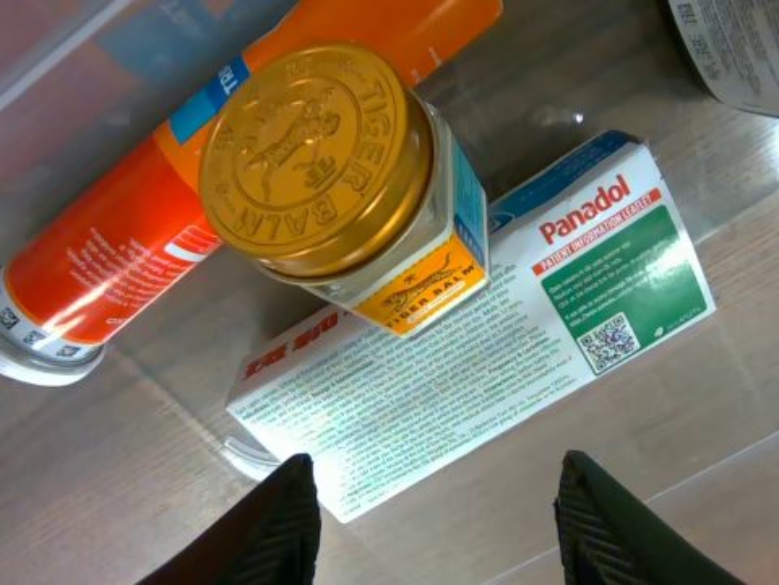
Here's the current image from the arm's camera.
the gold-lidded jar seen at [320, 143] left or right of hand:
left
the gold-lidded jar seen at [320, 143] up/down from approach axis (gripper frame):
2.2 inches up
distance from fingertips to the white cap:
4.1 inches
